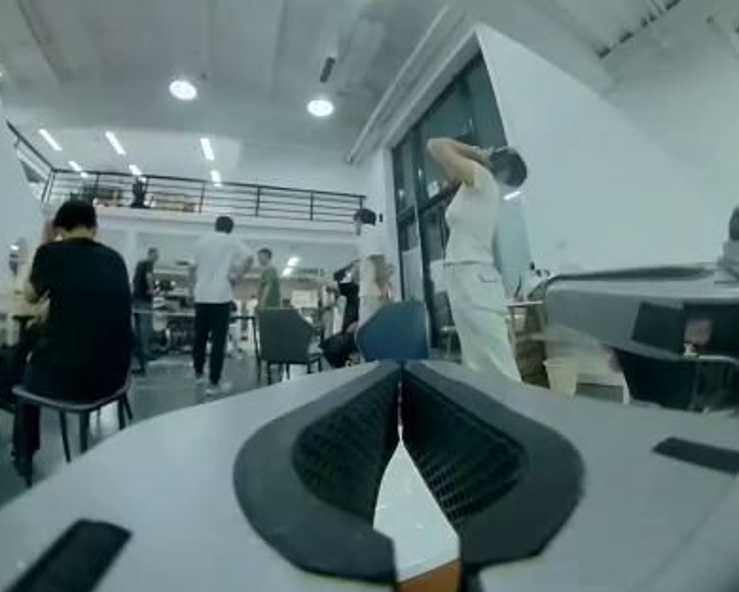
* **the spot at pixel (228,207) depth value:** 18.8 feet.
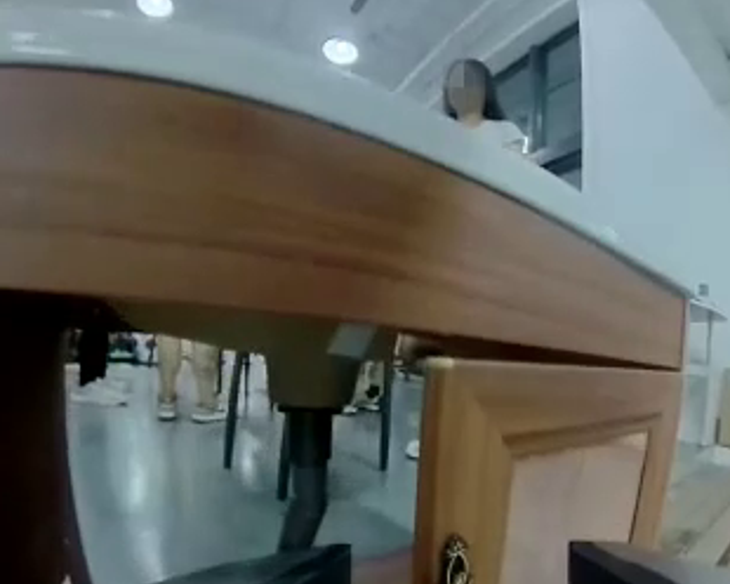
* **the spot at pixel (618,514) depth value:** 0.6 feet.
